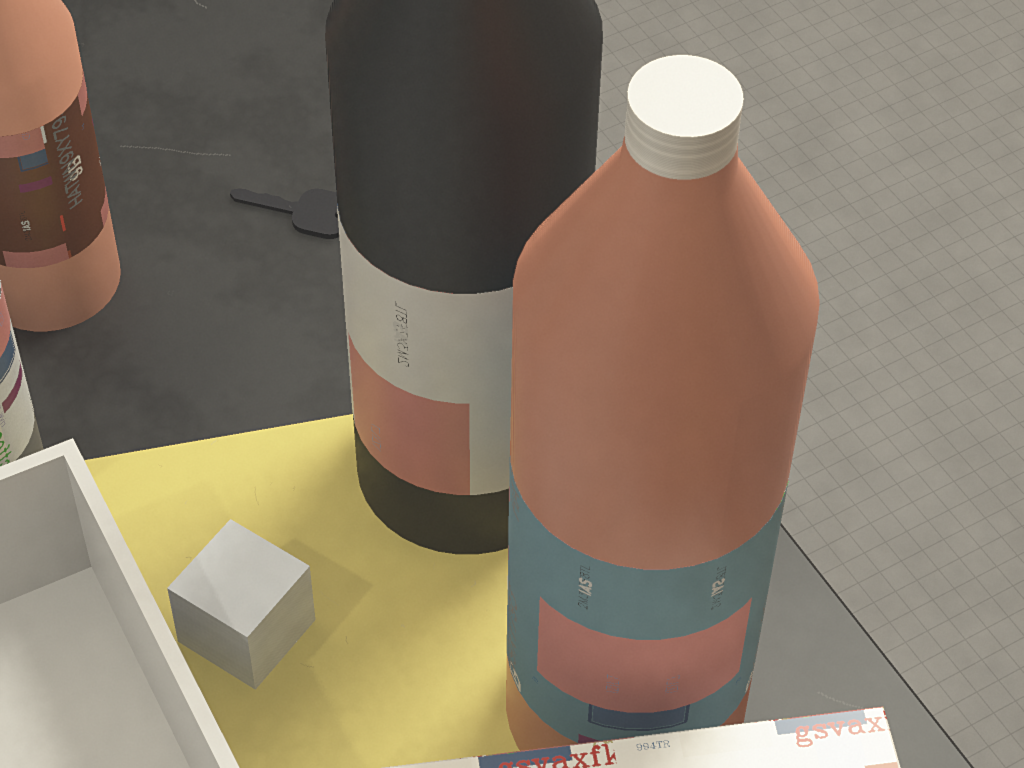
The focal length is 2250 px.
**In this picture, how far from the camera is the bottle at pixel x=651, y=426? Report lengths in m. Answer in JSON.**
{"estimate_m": 0.624}

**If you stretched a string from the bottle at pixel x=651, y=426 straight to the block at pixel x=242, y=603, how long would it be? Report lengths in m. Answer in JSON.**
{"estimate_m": 0.240}

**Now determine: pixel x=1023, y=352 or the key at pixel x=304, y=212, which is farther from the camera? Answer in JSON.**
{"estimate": "pixel x=1023, y=352"}

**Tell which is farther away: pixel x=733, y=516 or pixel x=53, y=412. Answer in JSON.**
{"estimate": "pixel x=53, y=412"}

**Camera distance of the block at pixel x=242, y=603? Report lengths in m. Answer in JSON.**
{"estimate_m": 0.810}

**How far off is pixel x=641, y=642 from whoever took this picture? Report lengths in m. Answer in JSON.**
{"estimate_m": 0.713}

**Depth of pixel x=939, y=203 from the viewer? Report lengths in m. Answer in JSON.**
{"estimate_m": 2.099}

